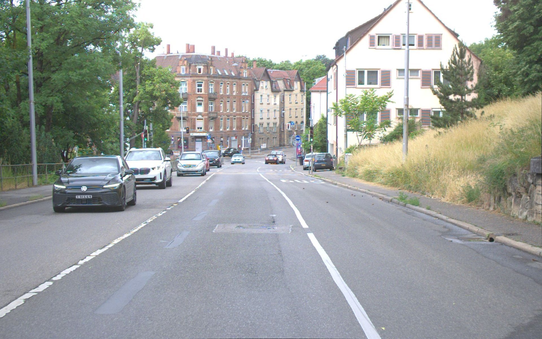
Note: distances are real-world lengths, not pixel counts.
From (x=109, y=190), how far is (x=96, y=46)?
1289 inches

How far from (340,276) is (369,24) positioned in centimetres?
6478

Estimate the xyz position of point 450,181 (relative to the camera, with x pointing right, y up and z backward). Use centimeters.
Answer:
(580, -50, -3102)

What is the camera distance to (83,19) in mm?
48556

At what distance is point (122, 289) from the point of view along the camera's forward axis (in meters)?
10.5

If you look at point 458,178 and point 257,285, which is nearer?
point 257,285

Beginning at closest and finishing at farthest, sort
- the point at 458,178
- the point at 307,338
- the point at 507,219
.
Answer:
the point at 307,338
the point at 507,219
the point at 458,178

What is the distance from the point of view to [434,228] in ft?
64.7

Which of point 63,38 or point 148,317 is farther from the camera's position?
point 63,38

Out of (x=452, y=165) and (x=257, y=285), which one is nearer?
(x=257, y=285)

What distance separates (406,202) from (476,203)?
375 centimetres

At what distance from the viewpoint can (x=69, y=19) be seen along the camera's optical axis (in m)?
48.6

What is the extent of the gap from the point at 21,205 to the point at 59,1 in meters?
28.0

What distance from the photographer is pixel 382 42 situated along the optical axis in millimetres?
72702

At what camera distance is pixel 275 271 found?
1217 centimetres

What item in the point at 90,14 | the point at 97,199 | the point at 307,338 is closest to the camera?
the point at 307,338

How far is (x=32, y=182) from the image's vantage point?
38.0 m

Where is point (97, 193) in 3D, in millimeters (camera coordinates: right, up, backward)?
(-4356, -679, -24512)

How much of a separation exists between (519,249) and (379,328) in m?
7.99

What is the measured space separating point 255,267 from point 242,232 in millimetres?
5414

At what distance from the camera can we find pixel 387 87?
7295cm

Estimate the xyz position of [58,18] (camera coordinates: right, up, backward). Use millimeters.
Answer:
(-10642, 7360, -48735)

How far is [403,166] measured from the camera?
37.0 m
